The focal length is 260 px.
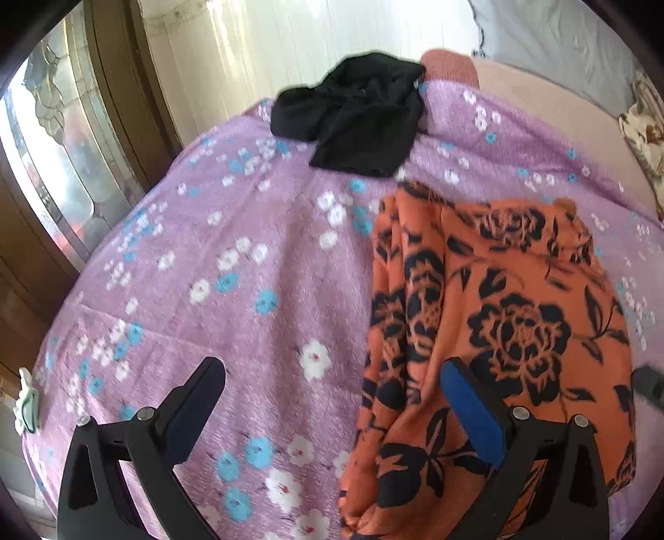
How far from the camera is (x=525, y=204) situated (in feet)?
0.597

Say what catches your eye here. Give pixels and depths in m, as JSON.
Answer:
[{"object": "purple bedsheet", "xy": [232, 290], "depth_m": 0.213}, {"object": "black garment", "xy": [356, 121], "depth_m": 0.311}]

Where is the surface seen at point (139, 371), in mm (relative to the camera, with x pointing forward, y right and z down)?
(166, -165, 74)

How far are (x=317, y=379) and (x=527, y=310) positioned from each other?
139 millimetres

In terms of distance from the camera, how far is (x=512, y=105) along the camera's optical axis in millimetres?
271

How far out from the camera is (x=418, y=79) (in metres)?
0.347

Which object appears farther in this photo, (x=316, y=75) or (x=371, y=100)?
(x=316, y=75)

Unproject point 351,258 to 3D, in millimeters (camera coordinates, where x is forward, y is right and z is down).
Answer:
(219, 18, -24)

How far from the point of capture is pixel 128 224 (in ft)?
1.101

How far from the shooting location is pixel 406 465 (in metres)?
0.085

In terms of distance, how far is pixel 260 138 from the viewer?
417mm

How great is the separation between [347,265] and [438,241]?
0.083m

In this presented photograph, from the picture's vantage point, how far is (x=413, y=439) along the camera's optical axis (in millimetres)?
95

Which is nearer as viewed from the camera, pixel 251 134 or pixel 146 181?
pixel 251 134

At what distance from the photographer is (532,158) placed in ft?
1.025

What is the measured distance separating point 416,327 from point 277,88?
836mm

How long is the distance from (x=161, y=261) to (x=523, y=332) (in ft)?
1.136
